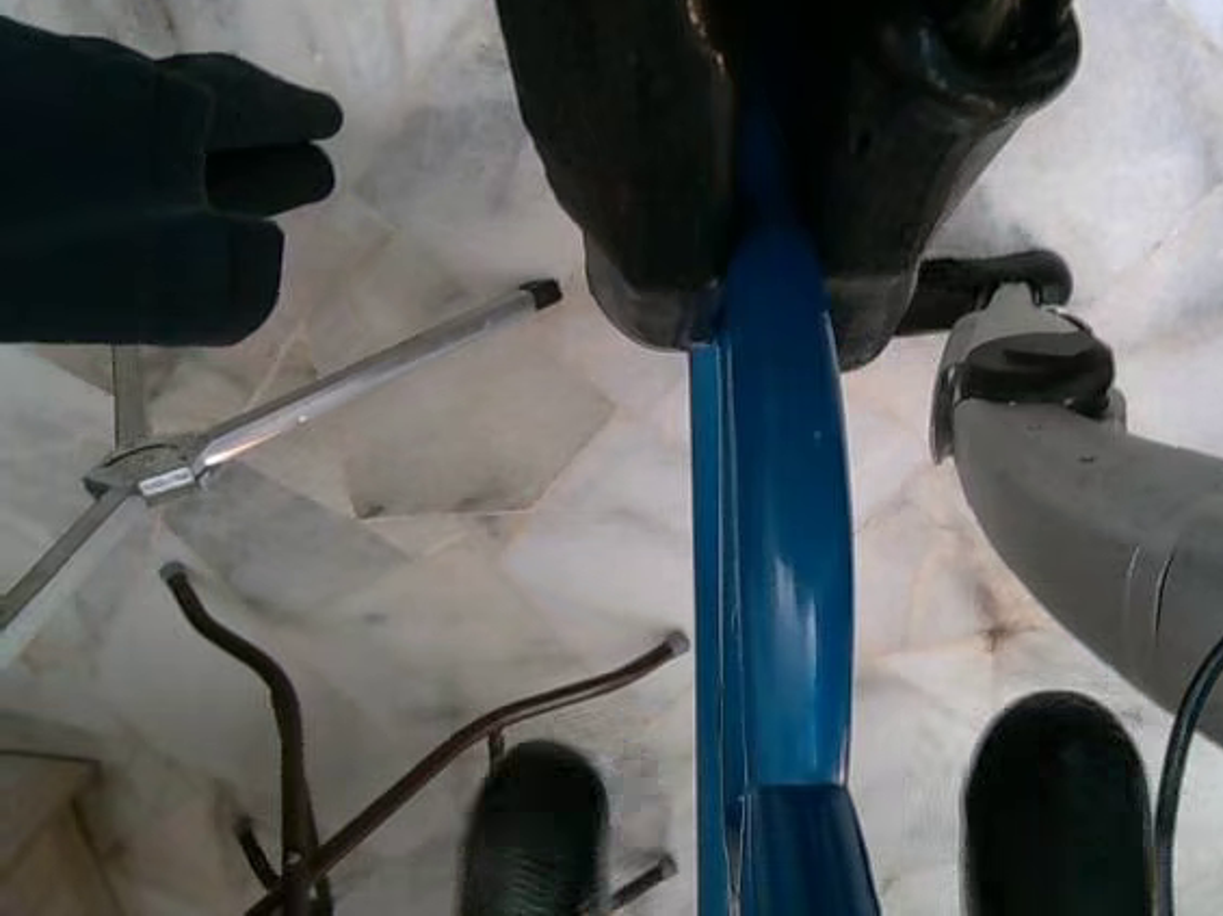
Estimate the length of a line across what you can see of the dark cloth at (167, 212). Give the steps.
Physical span ≈ 9.2 cm
Edges: (165, 344), (171, 60)
Apparent span = √((171 - 165)² + (344 - 60)²) = 284 px
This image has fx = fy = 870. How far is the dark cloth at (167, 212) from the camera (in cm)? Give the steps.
Depth = focal length · physical span / apparent span = 870 · 9.2 / 284 = 28.2 cm
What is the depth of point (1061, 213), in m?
0.744
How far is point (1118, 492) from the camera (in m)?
0.308
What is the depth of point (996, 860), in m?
0.086
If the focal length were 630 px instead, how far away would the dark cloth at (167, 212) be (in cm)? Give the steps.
Depth = focal length · physical span / apparent span = 630 · 9.2 / 284 = 20.4 cm
